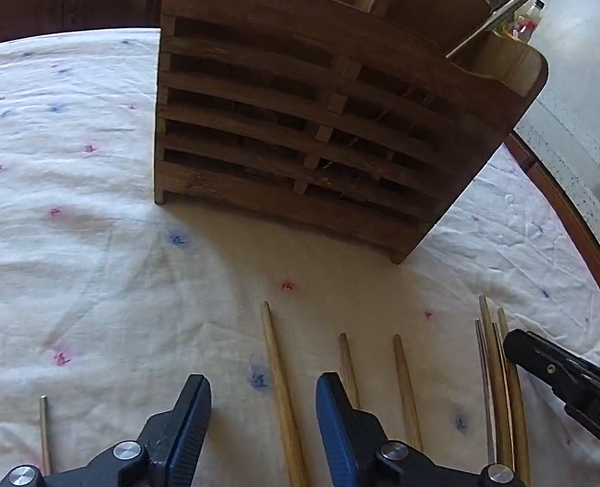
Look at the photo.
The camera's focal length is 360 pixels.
Which sits in front relative to the camera, the surface at (246, 214) or the surface at (361, 133)?

the surface at (361, 133)

Tell me: the surface at (276, 17) or the surface at (343, 323), which is nearer the camera?

the surface at (276, 17)

dist the surface at (276, 17) to the surface at (361, 133), in cm?

~5.9 centimeters

What's the distance from my viewpoint to the surface at (134, 292), in cm?

~13.8 centimeters

For this image, determine the depth of the surface at (523, 259). Report lengths in cm.

~26.6 centimeters

How far is the surface at (402, 7) from where the picture was taken, in cm?

~14.7 centimeters

